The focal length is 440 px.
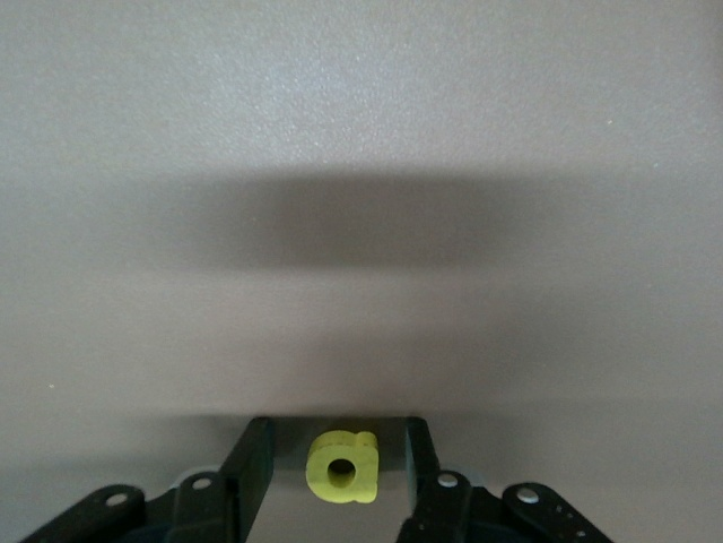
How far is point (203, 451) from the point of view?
15.8 cm

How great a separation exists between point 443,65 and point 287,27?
0.05m

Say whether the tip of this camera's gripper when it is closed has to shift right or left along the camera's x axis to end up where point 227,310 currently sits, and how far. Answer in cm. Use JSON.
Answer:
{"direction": "left", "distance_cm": 3.5}

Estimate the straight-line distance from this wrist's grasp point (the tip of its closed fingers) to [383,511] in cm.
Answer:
3.2

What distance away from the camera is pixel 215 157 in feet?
0.44

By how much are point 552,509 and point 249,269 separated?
10.7 centimetres

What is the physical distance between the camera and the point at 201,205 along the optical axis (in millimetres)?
137

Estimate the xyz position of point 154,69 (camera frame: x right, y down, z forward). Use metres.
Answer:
(-0.062, -0.061, 0.127)

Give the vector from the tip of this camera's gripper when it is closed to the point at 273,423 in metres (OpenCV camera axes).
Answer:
(-0.022, -0.010, -0.009)

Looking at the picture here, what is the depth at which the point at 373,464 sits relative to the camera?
5.86 inches

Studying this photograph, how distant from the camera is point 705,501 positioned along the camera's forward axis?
0.16 m

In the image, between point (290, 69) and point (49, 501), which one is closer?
point (290, 69)

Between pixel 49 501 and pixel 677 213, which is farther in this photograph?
pixel 49 501

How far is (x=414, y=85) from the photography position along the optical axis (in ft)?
0.42

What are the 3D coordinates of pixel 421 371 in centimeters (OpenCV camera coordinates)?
(2.0, 3.3, 15.1)

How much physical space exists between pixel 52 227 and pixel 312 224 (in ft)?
0.27

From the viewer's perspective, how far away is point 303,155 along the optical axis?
5.24 inches

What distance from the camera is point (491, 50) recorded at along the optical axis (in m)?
0.13

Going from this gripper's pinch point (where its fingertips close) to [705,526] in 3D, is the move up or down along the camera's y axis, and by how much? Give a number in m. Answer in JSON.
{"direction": "down", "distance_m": 0.033}

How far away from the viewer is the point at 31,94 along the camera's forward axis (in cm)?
12.9

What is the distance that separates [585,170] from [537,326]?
0.171ft

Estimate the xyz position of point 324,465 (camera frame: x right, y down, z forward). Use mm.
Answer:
(-14, 64, 149)

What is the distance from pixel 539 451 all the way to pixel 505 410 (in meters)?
0.02

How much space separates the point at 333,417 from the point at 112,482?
8.7cm
